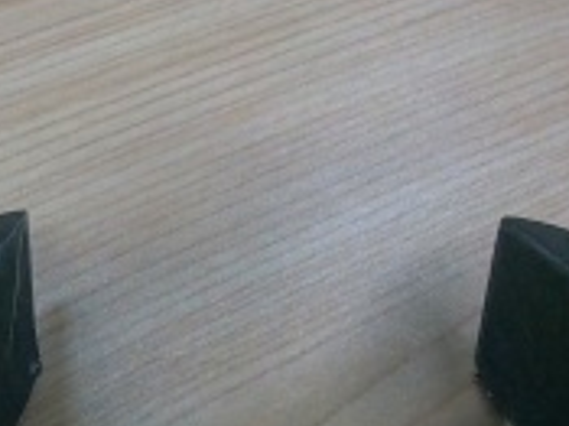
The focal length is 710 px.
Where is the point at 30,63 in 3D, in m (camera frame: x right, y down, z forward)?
(-0.047, -0.028, 0.128)

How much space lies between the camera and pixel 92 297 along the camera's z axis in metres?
0.106

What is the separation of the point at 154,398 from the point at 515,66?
91mm

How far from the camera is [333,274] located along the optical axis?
0.113 meters

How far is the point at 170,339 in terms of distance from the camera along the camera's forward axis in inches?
4.10

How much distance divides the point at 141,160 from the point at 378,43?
5.2cm

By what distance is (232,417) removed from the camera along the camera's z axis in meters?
0.100

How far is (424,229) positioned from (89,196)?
55 millimetres

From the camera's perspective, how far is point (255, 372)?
10.3 centimetres

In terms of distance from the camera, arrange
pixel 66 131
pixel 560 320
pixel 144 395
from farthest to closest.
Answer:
pixel 66 131 > pixel 144 395 > pixel 560 320

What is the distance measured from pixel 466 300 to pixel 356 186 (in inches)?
1.01

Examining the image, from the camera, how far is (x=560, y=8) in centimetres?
14.9

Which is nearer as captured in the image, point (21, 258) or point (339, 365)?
point (21, 258)

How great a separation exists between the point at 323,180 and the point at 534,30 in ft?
0.183

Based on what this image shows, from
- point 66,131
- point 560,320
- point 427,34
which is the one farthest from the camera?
point 427,34

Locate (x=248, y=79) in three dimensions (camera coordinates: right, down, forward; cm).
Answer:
(-0.7, -2.4, 13.1)

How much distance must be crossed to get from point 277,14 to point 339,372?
0.072m

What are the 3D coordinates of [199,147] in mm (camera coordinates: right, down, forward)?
(-15, -11, 122)

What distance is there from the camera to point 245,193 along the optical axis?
11.9 cm

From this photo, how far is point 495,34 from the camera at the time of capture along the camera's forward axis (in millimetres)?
143

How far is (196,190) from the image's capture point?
0.387 feet

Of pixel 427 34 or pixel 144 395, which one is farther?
pixel 427 34

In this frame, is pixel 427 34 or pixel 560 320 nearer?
pixel 560 320
